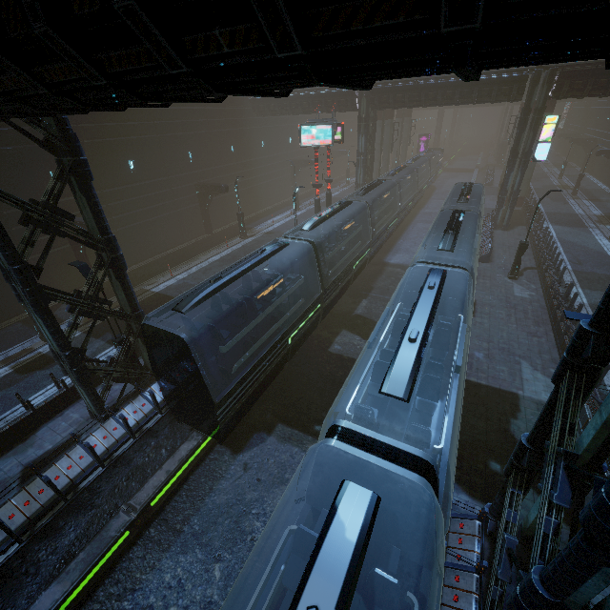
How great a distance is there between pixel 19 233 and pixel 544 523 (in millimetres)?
26061

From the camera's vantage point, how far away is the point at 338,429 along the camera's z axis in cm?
584

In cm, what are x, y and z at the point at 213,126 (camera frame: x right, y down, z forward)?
(-879, -1725, 2944)

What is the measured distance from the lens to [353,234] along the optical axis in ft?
62.2

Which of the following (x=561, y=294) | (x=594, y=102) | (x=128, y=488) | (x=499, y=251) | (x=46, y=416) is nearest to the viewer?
(x=128, y=488)

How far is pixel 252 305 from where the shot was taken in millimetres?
11523

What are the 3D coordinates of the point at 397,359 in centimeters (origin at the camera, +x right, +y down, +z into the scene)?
(201, 119, 661)

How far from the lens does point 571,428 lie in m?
5.06

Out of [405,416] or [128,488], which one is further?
[128,488]

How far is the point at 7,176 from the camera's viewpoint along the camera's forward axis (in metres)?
17.4

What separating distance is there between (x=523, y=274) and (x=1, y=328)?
1301 inches

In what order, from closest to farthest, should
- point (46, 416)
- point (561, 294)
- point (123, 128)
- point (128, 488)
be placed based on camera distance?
point (128, 488) < point (46, 416) < point (561, 294) < point (123, 128)

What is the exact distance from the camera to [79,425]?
38.8ft

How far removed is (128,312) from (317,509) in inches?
387

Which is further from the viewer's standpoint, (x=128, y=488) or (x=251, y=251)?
(x=251, y=251)

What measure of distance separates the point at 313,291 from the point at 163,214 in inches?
721

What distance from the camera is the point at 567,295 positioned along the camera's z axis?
17328 mm

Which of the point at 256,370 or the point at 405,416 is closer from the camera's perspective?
the point at 405,416

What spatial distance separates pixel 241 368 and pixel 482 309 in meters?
13.9

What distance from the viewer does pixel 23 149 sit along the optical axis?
17.6 meters

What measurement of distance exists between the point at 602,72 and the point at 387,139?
20.3 metres

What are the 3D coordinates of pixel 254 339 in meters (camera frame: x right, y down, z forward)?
(-2.08, 1.42, 12.45)

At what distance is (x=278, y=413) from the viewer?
13227mm
